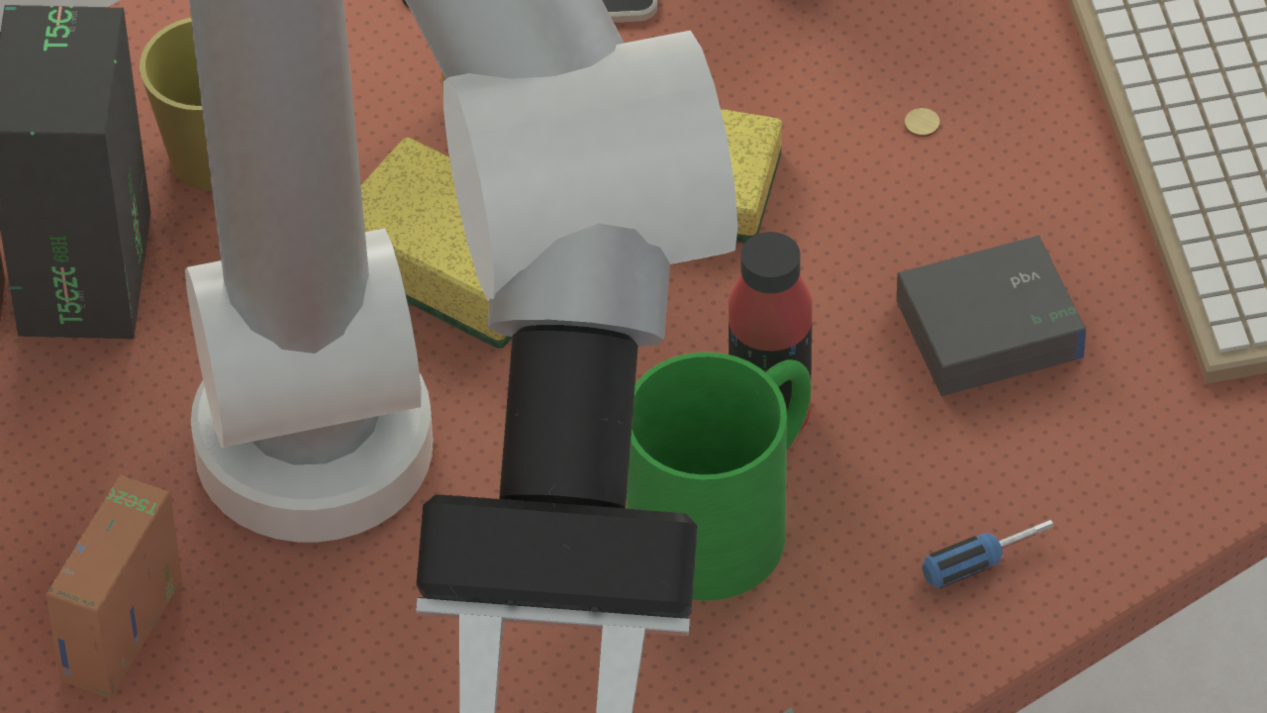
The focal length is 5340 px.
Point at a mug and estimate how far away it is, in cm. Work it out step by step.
Pixel: (719, 459)
Opposite edges: (701, 599), (726, 355)
Apparent span = √((726 - 701)² + (599 - 355)²) = 245 px
Real span ≈ 12.6 cm
Depth = focal length × real span / apparent span = 5340 × 12.6 / 245 = 274.6 cm
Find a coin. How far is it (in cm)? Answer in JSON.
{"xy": [922, 122], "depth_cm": 291.5}
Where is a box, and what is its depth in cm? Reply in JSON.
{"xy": [71, 172], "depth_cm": 272.6}
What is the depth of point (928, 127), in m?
2.913
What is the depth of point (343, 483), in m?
2.723
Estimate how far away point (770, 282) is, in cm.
269.0
